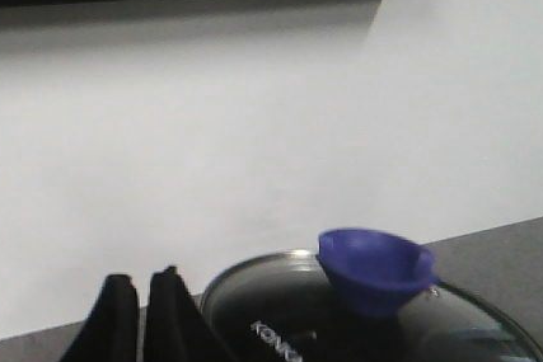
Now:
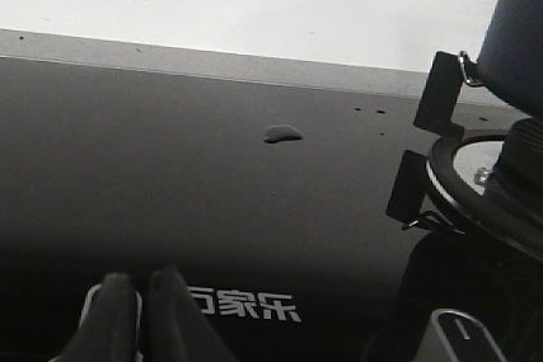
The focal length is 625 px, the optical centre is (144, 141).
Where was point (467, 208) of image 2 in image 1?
out of view
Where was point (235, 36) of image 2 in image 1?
[12, 322]
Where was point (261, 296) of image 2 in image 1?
out of view
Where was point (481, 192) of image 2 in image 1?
out of view
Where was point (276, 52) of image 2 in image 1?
[58, 322]
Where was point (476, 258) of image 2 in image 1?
out of view
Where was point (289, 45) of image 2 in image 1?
[68, 312]
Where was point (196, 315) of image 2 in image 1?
on the gripper
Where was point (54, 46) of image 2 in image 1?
out of view
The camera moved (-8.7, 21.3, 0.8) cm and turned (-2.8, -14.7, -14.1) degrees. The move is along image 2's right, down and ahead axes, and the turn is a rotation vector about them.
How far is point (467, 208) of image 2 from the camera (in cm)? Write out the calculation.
Same point in image 1: out of view, so can't triangulate
Estimated depth ~ 32.0 cm
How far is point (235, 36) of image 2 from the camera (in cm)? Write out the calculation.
Same point in image 1: (12, 322)
Lens distortion: small
With the camera's turn undone = (12, 322) rotated by (2.8, 14.7, 14.1) degrees = (139, 268)
Shift in y = 268 - 36 = 232 px
Pixels from centre = 268 - 141 = 127 px
Depth = (focal length * move down - pixels from centre * move ahead) / shift = (625 * 21.3 - 127 * 0.8) / 232 = (13312.5 - 101.6) / 232 = 13210.9 / 232 = 56.9 cm
